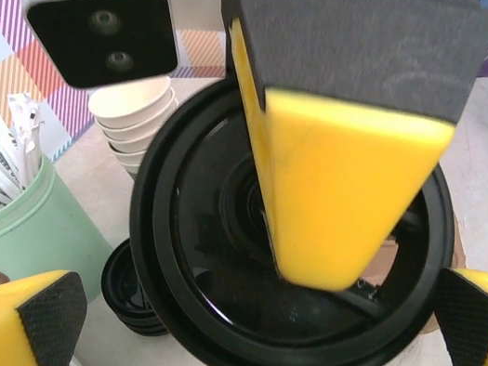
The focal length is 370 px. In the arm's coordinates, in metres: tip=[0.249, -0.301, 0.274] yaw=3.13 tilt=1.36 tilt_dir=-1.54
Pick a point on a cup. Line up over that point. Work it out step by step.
Cup: at (43, 233)
Going straight down, the gripper lands at: (265, 306)
Offset right in the image ≈ -0.228 m
Offset up in the image ≈ 0.165 m
Image right, in the arm's axes = (cos(yaw), sin(yaw)) = (cos(3.13), sin(3.13)) = (-1.000, 0.012)
Image up, in the arm's axes = (-sin(yaw), cos(yaw)) = (-0.012, -1.000)
Move = offset right × image right + offset up × image up = -0.228 × (-1.000, 0.012) + 0.165 × (-0.012, -1.000) = (0.226, -0.168) m
Target = tip + move = (0.249, -0.301) + (0.226, -0.168) = (0.475, -0.469) m
Length of the move = √(0.226² + (-0.168)²) = 0.282 m
Lined up to begin with (within 0.02 m)? 0.282 ≥ 0.02, so no
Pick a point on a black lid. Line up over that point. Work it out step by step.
Black lid: at (124, 294)
Going straight down, the gripper lands at: (265, 306)
Offset right in the image ≈ -0.166 m
Offset up in the image ≈ 0.133 m
Image right, in the arm's axes = (cos(yaw), sin(yaw)) = (cos(3.13), sin(3.13)) = (-1.000, 0.012)
Image up, in the arm's axes = (-sin(yaw), cos(yaw)) = (-0.012, -1.000)
Move = offset right × image right + offset up × image up = -0.166 × (-1.000, 0.012) + 0.133 × (-0.012, -1.000) = (0.164, -0.135) m
Target = tip + move = (0.249, -0.301) + (0.164, -0.135) = (0.413, -0.436) m
Length of the move = √(0.164² + (-0.135)²) = 0.212 m
Lined up to begin with (within 0.02 m)? 0.212 ≥ 0.02, so no
